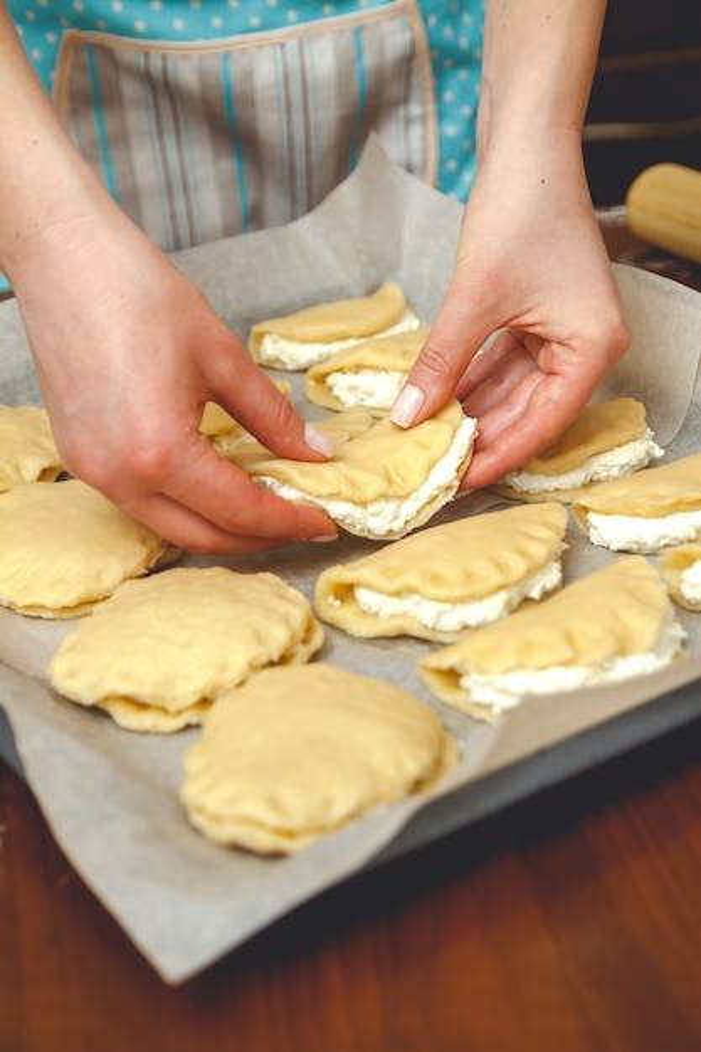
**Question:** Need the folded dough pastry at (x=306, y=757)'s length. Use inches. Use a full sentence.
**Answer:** From one end to the other, the folded dough pastry at (x=306, y=757) is roughly 3.2 inches.

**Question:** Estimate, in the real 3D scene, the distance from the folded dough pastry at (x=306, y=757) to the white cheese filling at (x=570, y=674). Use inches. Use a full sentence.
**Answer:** The Euclidean distance from the folded dough pastry at (x=306, y=757) to the white cheese filling at (x=570, y=674) measures 4.0 inches.

